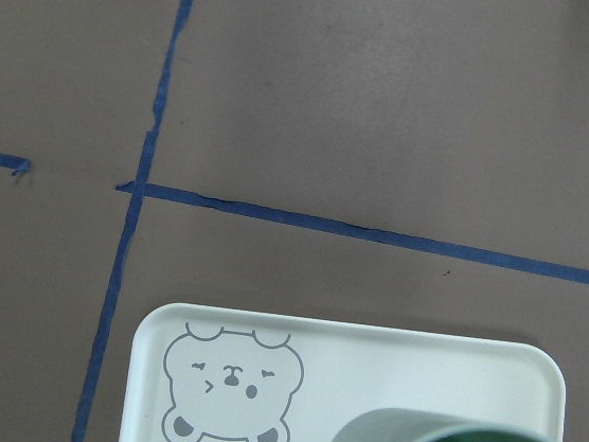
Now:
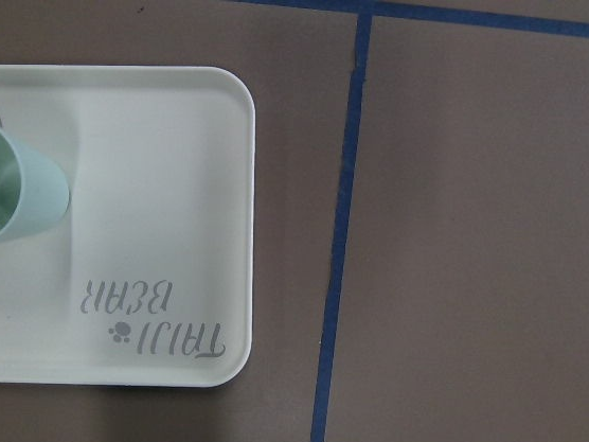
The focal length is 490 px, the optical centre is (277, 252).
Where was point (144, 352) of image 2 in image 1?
out of view
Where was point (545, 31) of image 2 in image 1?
out of view
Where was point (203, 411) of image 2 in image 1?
out of view
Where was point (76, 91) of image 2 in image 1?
[386, 350]
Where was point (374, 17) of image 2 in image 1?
out of view
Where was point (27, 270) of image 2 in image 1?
out of view
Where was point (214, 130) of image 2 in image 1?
[520, 403]
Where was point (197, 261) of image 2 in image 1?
out of view
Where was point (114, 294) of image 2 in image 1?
out of view
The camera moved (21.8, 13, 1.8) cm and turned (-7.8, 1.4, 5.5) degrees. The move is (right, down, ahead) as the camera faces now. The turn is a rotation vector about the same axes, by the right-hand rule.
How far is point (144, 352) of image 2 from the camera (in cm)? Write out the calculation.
Same point in image 1: out of view, so can't triangulate
Estimated depth ≈ 35.6 cm
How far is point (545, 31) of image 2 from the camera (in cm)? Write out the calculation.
Same point in image 1: out of view, so can't triangulate
Estimated depth ≈ 34.7 cm
